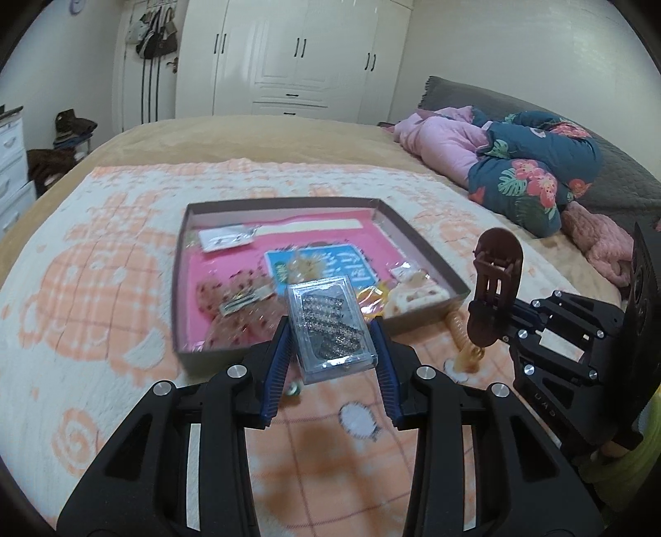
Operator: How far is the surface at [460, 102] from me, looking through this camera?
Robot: 145.2 cm.
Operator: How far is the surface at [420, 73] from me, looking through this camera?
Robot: 199.8 cm.
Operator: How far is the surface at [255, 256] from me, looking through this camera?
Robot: 29.4 cm.
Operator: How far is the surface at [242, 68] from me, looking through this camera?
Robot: 182.0 cm.
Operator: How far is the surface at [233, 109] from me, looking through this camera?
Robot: 206.4 cm.
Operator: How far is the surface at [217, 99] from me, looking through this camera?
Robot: 193.3 cm.
